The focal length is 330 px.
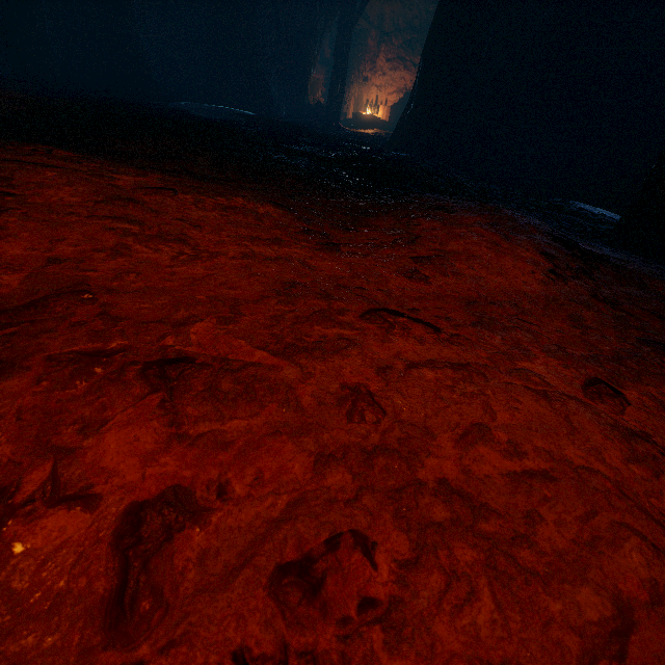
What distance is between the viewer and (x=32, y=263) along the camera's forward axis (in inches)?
43.9

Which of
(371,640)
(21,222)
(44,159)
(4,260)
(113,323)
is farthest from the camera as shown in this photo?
(44,159)

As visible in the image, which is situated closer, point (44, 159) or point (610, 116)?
point (44, 159)

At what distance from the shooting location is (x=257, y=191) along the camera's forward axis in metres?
2.63

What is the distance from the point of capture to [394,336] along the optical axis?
1136 millimetres

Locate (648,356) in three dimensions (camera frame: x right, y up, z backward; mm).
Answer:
(1329, -103, -1396)

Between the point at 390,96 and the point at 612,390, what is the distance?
1886cm

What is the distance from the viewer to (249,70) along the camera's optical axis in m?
9.24

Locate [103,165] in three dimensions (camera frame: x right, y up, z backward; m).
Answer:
(-1.28, 0.93, -1.86)

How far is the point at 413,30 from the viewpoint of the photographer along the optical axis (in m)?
14.2

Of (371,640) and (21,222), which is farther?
(21,222)

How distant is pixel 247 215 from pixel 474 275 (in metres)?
1.27

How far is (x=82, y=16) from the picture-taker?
7383 mm

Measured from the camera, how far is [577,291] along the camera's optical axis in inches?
70.8

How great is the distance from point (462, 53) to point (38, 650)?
8628mm

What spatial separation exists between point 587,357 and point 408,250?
0.99 metres

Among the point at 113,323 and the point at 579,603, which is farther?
the point at 113,323

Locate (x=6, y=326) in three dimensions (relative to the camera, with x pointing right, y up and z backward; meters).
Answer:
(-0.86, 0.02, -0.88)

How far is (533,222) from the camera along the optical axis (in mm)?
2768

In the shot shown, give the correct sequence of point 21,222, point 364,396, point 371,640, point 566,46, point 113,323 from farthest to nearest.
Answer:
point 566,46, point 21,222, point 113,323, point 364,396, point 371,640

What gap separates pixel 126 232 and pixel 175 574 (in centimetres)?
135

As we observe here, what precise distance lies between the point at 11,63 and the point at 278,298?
9.96 m

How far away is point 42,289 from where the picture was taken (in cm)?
101
